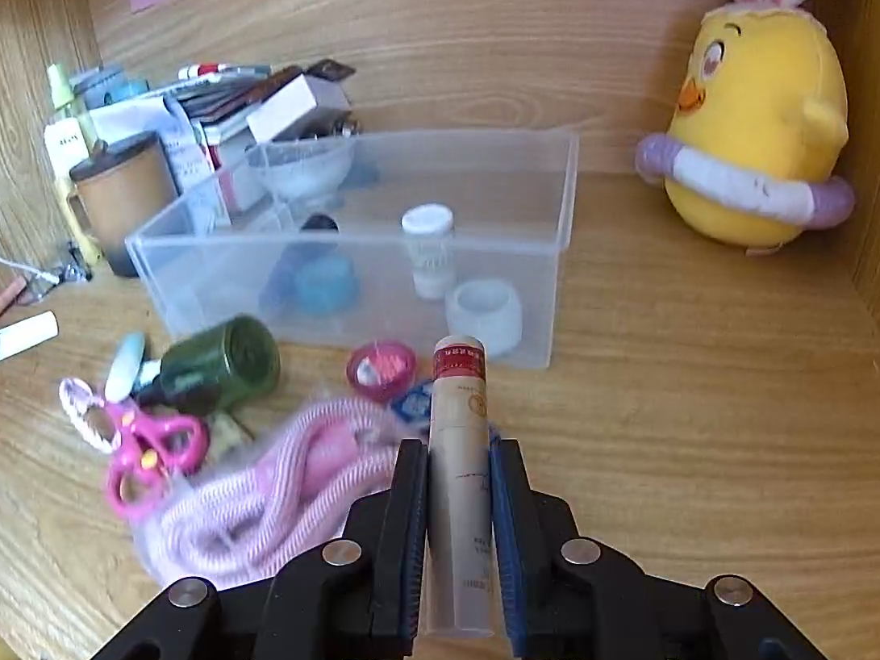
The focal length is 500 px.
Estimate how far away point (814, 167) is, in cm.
23.2
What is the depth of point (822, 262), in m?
0.29
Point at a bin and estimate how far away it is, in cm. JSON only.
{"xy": [365, 259], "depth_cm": 22.5}
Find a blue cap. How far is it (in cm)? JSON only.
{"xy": [324, 287], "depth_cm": 24.6}
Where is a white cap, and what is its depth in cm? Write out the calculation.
Position in the image: (485, 311)
Edge pixels: (446, 318), (523, 318)
Apparent size = 523 - 446 = 77 px
Actual size ≈ 3.7 cm
Depth = focal length * actual size / apparent size = 500 * 3.7 / 77 = 24.0 cm
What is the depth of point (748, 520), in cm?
16.5
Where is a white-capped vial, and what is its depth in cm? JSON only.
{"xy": [427, 250], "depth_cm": 21.4}
